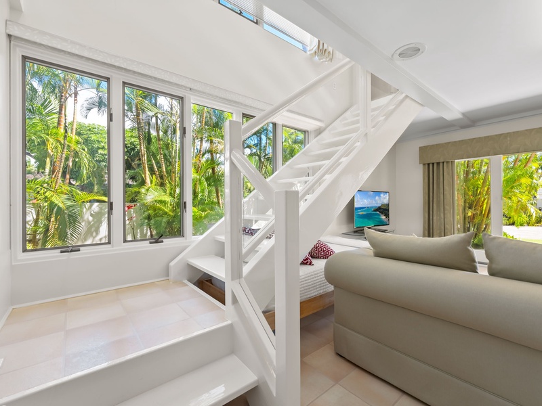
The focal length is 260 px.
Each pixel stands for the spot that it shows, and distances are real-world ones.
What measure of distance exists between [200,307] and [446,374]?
1471mm

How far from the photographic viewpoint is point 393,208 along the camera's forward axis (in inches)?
202

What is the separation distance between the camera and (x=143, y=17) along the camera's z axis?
2.37 m

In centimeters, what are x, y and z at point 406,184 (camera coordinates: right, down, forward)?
(259, -36, 494)

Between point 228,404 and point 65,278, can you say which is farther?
point 65,278

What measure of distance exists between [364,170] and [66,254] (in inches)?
98.8

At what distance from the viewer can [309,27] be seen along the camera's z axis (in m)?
1.73

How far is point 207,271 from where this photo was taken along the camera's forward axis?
201 centimetres

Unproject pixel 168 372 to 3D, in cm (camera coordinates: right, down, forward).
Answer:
(-51, 85, 133)

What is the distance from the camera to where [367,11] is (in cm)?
163

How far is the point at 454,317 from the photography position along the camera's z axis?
1.25 m

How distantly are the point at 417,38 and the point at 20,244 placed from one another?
3.23 metres

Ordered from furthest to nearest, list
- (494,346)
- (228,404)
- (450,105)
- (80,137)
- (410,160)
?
(410,160) > (450,105) > (80,137) > (228,404) > (494,346)

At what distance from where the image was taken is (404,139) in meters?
4.97

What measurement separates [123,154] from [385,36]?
7.54ft

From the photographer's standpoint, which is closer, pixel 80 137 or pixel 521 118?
pixel 80 137

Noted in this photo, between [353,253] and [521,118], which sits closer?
[353,253]

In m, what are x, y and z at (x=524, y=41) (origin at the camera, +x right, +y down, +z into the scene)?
(1.94, -1.24, 1.95)

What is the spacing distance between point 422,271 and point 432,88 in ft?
7.52

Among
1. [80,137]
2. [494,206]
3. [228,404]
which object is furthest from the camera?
[494,206]

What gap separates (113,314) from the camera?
5.72 ft

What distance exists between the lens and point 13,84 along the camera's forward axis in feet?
6.15

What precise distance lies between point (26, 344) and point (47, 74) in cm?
189
